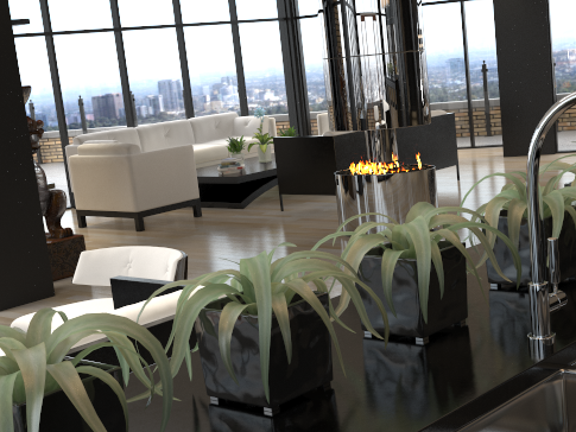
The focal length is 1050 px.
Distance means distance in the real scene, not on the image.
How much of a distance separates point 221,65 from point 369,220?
6.32 m

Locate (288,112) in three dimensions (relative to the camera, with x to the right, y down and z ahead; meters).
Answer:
(0.01, -1.50, 15.32)

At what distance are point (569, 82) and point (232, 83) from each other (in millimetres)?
4566

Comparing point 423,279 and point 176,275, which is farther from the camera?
point 176,275

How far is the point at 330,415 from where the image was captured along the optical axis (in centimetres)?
148

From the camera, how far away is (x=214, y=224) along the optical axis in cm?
1025

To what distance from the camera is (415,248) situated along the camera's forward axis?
1.73m

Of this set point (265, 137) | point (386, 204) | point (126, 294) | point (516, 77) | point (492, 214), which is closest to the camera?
point (492, 214)

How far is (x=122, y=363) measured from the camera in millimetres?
1507

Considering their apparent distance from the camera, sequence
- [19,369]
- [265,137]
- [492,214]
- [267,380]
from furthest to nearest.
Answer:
[265,137] > [492,214] > [267,380] > [19,369]

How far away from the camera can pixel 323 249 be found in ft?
27.5

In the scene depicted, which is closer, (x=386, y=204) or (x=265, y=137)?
(x=386, y=204)

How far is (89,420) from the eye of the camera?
47.7 inches

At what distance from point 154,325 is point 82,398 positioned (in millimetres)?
2246

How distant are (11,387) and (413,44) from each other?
743 centimetres

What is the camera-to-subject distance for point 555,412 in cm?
165

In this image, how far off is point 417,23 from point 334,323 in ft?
21.8

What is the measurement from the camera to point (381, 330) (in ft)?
6.07

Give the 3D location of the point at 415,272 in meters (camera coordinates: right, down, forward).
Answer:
(0.22, 0.10, 1.77)

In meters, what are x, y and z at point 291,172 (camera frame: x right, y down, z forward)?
(0.04, -0.43, 10.46)

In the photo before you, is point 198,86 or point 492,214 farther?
point 198,86

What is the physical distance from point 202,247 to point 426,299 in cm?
744

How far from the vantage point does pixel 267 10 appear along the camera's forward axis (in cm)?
1498
